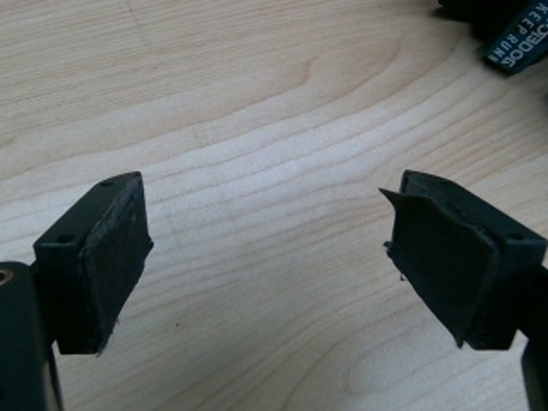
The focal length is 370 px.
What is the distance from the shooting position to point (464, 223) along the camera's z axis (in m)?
0.08

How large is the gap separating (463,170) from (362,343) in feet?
0.28

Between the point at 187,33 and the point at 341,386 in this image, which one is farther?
the point at 187,33

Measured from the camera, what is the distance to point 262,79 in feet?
0.56

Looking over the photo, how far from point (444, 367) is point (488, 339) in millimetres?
53

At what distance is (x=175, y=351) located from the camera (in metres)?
0.12

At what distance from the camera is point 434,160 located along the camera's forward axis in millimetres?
162

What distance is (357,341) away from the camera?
124 mm

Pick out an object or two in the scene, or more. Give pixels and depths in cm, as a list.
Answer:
- table (226,103): 16.1 cm

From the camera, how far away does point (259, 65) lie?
0.568ft

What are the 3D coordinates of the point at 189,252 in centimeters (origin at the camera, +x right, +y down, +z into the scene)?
(-3.0, 1.7, 13.0)

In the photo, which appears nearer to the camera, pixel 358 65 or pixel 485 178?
pixel 485 178

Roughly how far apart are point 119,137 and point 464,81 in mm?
163

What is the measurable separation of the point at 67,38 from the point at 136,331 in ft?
0.46

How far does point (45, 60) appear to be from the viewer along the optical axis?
0.16 meters

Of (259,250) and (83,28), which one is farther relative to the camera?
(83,28)

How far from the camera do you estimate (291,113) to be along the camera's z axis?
163 millimetres

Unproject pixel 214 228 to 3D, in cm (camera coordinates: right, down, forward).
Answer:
(-2.2, 0.8, 13.5)
